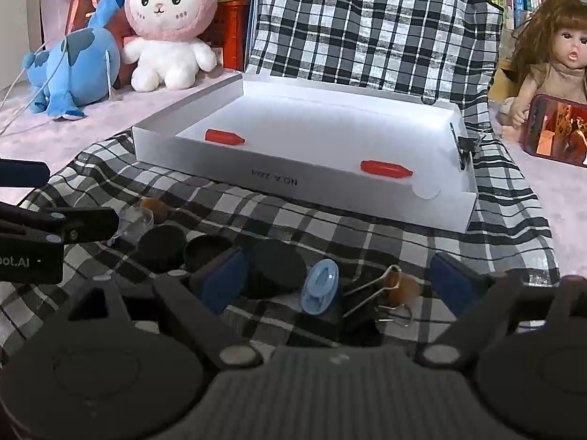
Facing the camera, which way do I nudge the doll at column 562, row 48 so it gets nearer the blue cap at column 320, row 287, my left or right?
Right.
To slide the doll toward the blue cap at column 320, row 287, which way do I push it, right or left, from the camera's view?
Left.
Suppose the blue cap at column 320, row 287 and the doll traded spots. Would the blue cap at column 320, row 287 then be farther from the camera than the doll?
Yes.
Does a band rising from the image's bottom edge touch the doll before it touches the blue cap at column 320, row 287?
No.
